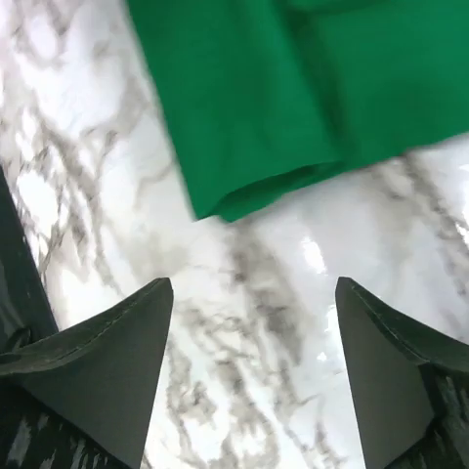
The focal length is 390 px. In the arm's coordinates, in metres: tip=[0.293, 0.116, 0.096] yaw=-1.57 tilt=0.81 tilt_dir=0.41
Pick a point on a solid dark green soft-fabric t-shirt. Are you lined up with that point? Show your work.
Solid dark green soft-fabric t-shirt: pixel (286, 95)
Spot straight below the gripper: (315, 249)
Error right in the image: about -0.008 m
Error up in the image: about 0.085 m
Image right, in the arm's axes = (cos(yaw), sin(yaw)) = (cos(-1.57), sin(-1.57)) = (0.001, -1.000)
Image up, in the arm's axes = (-sin(yaw), cos(yaw)) = (1.000, 0.001)
Move = error right * image right + error up * image up = -0.008 * (0.001, -1.000) + 0.085 * (1.000, 0.001) = (0.085, 0.008) m
New position = tip + move = (0.293, 0.116) + (0.085, 0.008) = (0.378, 0.124) m
Length of the move = sqrt(0.085^2 + 0.008^2) = 0.085 m
Lined up (within 0.02 m)? 0.085 >= 0.02, so no
